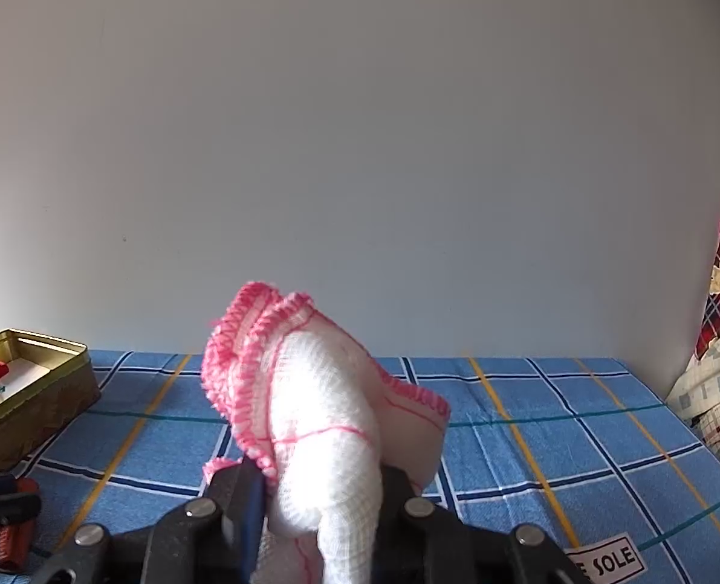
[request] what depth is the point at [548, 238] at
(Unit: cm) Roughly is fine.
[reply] 38 cm.
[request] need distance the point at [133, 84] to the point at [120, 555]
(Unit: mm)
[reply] My estimate is 418 mm.
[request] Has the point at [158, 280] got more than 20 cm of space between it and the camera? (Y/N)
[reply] Y
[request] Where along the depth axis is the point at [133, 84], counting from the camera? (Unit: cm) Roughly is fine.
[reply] Estimated at 30 cm.
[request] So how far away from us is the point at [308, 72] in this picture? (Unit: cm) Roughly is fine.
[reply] That's 31 cm.
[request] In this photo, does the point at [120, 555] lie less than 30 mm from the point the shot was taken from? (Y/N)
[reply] N
